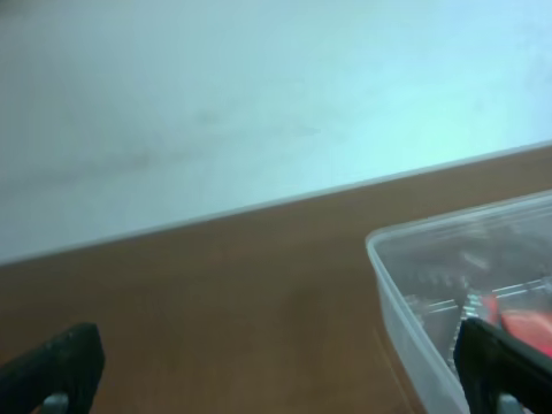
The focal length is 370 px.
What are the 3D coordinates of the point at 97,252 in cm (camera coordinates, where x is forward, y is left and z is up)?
(63.0, 30.0, -7.6)

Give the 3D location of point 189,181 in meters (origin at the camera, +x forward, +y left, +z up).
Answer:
(0.631, 0.146, 0.044)

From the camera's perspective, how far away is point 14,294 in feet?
1.82

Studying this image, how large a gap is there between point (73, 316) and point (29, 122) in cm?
30.5

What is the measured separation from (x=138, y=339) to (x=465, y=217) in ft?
1.19

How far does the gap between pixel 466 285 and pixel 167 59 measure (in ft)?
1.61

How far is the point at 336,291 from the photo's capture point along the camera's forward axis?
42.9cm

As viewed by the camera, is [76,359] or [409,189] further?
[409,189]

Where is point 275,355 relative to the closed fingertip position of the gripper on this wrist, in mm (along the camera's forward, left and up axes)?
(267, 1, -111)

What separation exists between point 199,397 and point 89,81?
467mm

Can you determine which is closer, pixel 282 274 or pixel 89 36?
pixel 282 274

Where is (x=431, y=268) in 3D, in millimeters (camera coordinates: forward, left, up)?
(333, -140, -55)

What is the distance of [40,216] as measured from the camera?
62.8 cm

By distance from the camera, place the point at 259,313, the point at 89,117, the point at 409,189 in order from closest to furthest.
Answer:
the point at 259,313 < the point at 89,117 < the point at 409,189

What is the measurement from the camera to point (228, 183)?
64.0 centimetres

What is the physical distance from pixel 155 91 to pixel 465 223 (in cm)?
46.6

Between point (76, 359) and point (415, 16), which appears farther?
point (415, 16)

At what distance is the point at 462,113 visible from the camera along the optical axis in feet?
2.07

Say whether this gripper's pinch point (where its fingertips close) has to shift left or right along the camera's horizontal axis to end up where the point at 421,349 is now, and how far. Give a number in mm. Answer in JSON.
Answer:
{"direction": "right", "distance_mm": 87}

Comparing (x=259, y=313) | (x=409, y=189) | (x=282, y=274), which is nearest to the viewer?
(x=259, y=313)

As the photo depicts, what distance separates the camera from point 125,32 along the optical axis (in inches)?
20.93

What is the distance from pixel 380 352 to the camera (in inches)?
13.49

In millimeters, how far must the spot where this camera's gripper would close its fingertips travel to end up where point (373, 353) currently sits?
282

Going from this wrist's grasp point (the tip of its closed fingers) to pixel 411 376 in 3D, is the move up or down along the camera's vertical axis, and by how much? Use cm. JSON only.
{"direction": "down", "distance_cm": 10.6}

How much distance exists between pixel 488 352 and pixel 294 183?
578 mm

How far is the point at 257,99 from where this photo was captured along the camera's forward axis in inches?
23.11

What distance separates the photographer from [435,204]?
0.56 m
